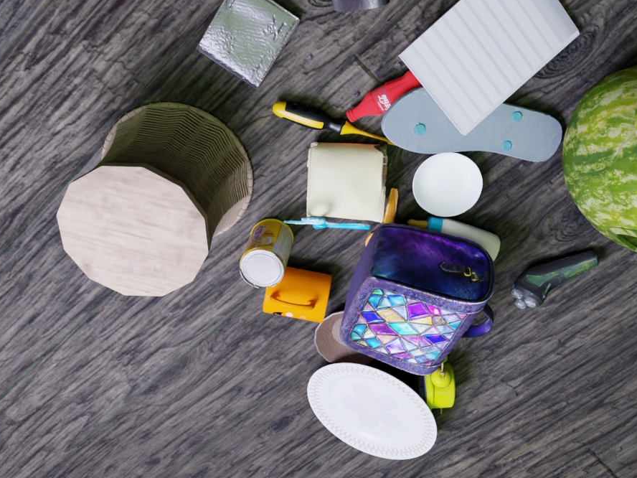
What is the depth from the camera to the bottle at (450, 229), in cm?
101.5
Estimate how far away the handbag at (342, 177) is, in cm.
96.3
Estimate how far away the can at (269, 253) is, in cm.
99.9
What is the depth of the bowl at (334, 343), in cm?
111.4
